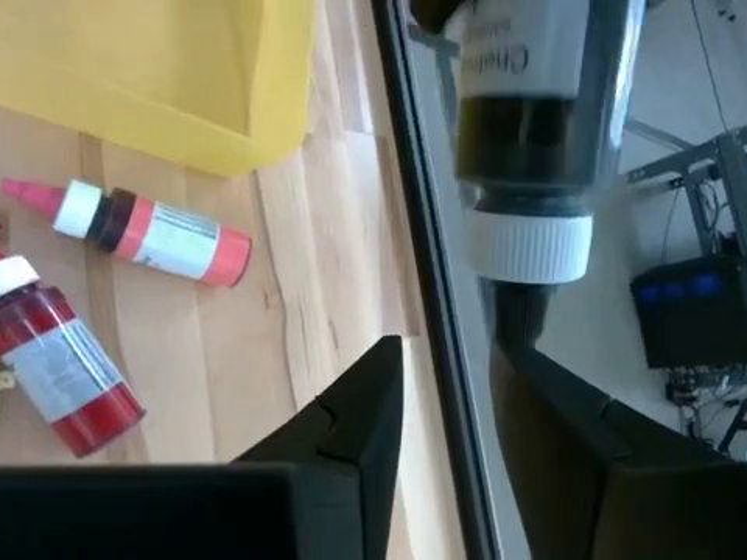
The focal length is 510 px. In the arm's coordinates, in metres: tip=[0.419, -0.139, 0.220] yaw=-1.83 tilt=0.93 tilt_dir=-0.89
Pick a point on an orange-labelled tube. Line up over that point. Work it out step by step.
Orange-labelled tube: pixel (148, 232)
Going straight down, the gripper lands at: (169, 419)
Error right in the image ≈ -0.033 m
Error up in the image ≈ 0.090 m
Image right, in the arm's axes = (cos(yaw), sin(yaw)) = (cos(-1.83), sin(-1.83)) = (-0.256, -0.967)
Image up, in the arm's axes = (-sin(yaw), cos(yaw)) = (0.967, -0.256)
Move = error right × image right + error up × image up = -0.033 × (-0.256, -0.967) + 0.090 × (0.967, -0.256) = (0.095, 0.009) m
Goal = tip + move = (0.419, -0.139) + (0.095, 0.009) = (0.514, -0.130) m
Length of the move = √(0.095² + 0.009²) = 0.095 m
Already lined up (within 0.02 m)? 0.095 ≥ 0.02, so no
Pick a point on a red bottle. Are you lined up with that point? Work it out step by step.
Red bottle: pixel (45, 346)
Going straight down, the gripper lands at: (169, 419)
Error right in the image ≈ -0.066 m
Error up in the image ≈ 0.026 m
Image right, in the arm's axes = (cos(yaw), sin(yaw)) = (cos(-1.83), sin(-1.83)) = (-0.256, -0.967)
Image up, in the arm's axes = (-sin(yaw), cos(yaw)) = (0.967, -0.256)
Move = error right × image right + error up × image up = -0.066 × (-0.256, -0.967) + 0.026 × (0.967, -0.256) = (0.042, 0.057) m
Goal = tip + move = (0.419, -0.139) + (0.042, 0.057) = (0.461, -0.082) m
Length of the move = √(0.042² + 0.057²) = 0.071 m
Lined up (within 0.02 m)? 0.071 ≥ 0.02, so no
